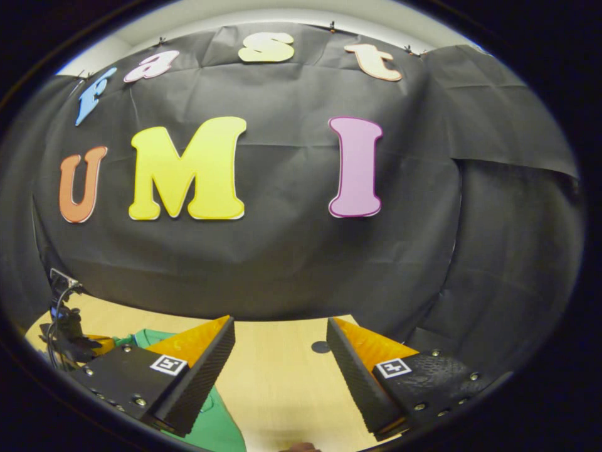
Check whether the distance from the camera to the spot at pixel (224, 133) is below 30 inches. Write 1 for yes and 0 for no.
1
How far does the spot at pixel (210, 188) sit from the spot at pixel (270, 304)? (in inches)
The straight-line distance between the spot at pixel (270, 304) and the spot at pixel (210, 188) is 16 inches.
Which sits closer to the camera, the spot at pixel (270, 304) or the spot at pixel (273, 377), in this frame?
Of the two, the spot at pixel (270, 304) and the spot at pixel (273, 377), the one nearest the camera is the spot at pixel (273, 377).
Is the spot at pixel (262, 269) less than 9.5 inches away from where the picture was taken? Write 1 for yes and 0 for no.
0
